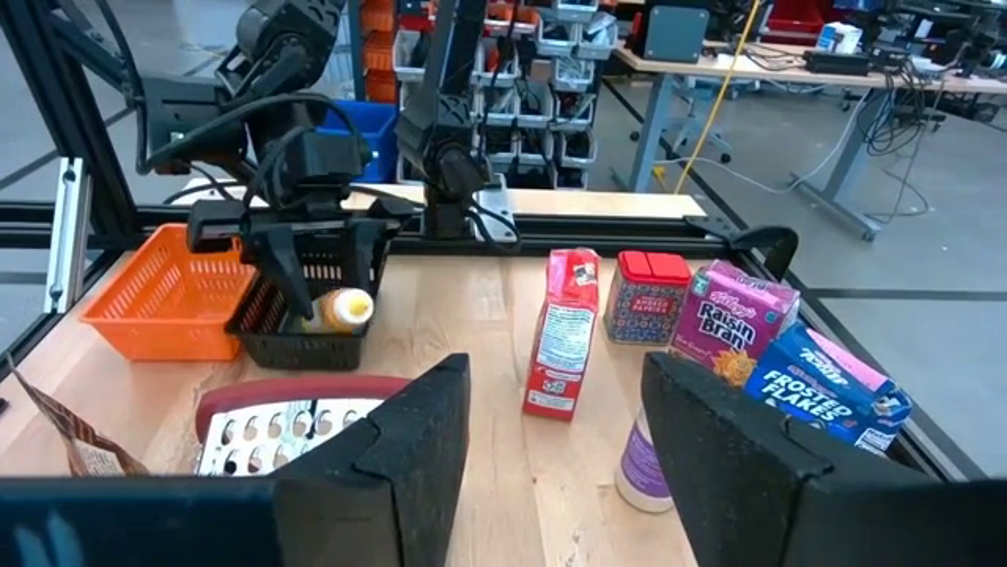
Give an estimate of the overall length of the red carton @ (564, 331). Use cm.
Around 14.0 centimeters
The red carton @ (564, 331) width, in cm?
Around 3.9 centimeters
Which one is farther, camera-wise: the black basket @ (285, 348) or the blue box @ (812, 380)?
The black basket
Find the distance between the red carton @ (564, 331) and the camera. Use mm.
Around 373 millimeters
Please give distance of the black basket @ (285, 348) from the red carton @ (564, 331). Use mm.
Around 234 millimeters
